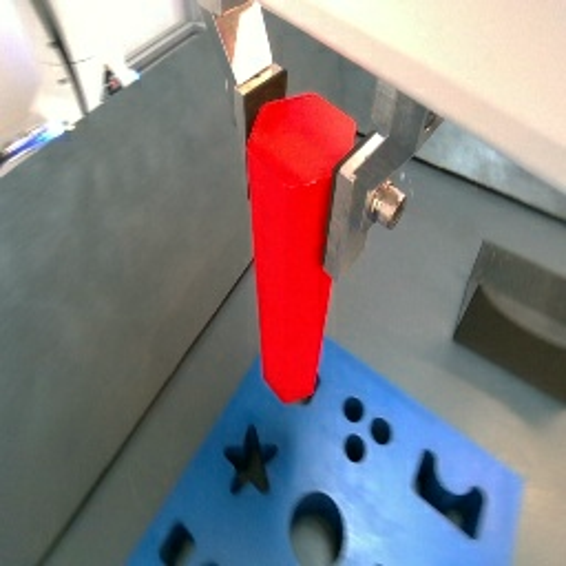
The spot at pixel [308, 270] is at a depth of 143 millimetres.
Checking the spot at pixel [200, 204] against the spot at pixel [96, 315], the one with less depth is the spot at pixel [96, 315].
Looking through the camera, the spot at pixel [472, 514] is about 286 millimetres away.
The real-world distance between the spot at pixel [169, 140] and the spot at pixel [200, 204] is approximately 64 millimetres.
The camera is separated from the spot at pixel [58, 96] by 468 millimetres.
